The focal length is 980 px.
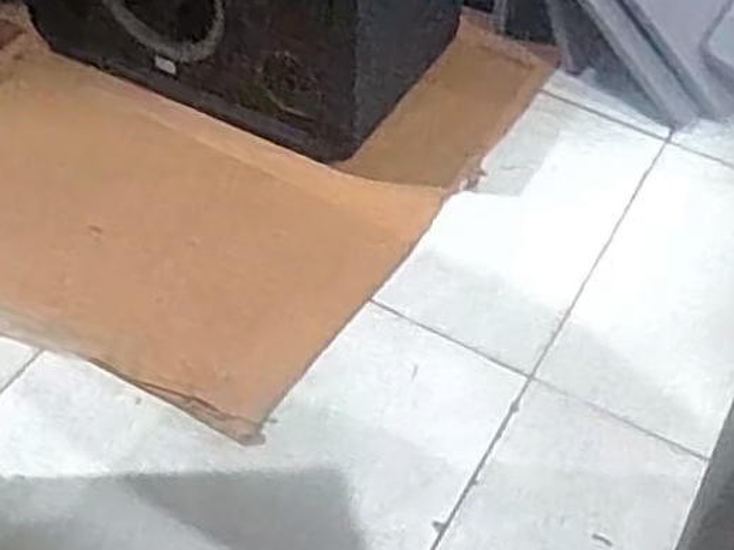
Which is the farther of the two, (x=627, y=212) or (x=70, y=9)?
(x=70, y=9)

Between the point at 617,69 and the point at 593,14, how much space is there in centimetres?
9.6

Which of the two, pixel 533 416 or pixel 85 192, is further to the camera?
pixel 85 192

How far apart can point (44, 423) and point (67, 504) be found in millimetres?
103

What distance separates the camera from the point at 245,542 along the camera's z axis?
31.71 inches

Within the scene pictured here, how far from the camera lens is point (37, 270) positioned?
3.072 feet

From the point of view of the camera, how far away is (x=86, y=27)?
1186mm

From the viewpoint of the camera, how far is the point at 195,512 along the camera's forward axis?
0.815m

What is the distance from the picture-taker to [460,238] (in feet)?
3.335

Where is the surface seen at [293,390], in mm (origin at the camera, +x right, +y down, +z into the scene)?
(-65, 105, 894)

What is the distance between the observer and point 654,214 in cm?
103.7

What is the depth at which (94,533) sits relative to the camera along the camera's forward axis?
2.591ft

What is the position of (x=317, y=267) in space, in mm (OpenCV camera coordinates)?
(-49, -7, 991)

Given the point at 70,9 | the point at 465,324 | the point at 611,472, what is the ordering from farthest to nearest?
the point at 70,9
the point at 465,324
the point at 611,472

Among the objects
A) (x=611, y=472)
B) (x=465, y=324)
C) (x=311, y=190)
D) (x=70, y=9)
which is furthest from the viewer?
(x=70, y=9)

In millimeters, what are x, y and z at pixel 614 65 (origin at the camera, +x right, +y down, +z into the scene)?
(302, -255, 1176)

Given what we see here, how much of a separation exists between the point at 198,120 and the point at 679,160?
0.549m

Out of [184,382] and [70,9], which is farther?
[70,9]

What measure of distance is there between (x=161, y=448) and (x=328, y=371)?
16.5 cm

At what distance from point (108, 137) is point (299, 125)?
0.208 metres

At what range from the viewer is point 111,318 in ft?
3.041

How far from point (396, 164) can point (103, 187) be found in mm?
307

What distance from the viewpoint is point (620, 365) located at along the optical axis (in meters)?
0.922
